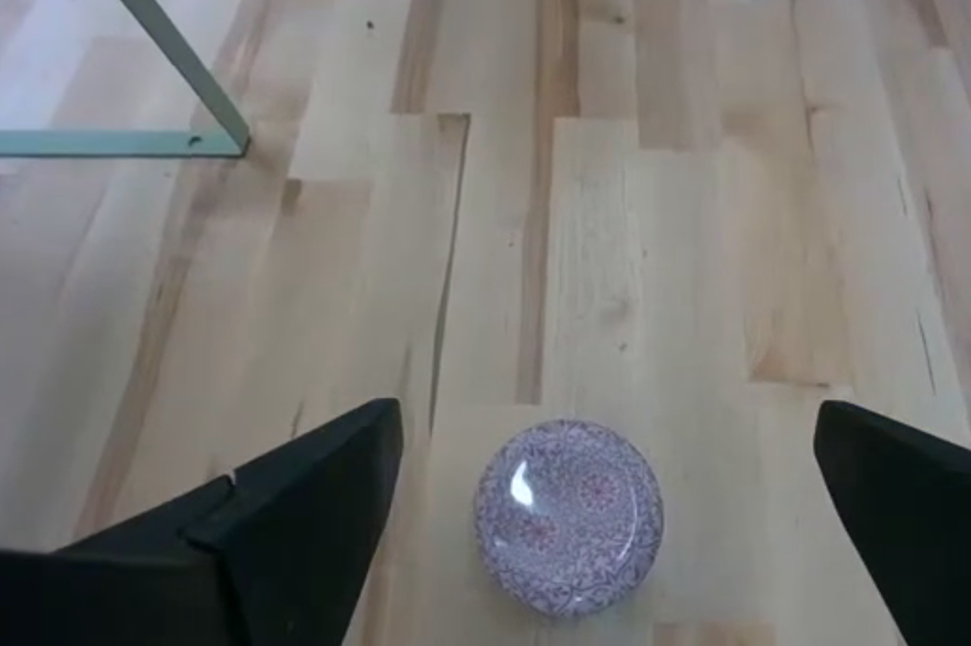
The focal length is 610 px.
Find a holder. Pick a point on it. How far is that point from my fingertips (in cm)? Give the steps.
Where the fingertips would meet: pixel (614, 425), depth ≈ 11.0 cm
Holder: pixel (568, 513), depth ≈ 19.4 cm
Ahead = object depth - fingertip depth = 19.4 - 11.0 = 8.4 cm
Right of the fingertips ≈ -0.7 cm
Down from the fingertips ≈ 4.3 cm
Straight-line distance = √(ahead² + right² + down²) = √(8.4² + (-0.7)² + 4.3²) = 9.5 cm
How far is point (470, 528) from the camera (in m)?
0.23
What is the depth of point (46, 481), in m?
0.24
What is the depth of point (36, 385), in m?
0.25
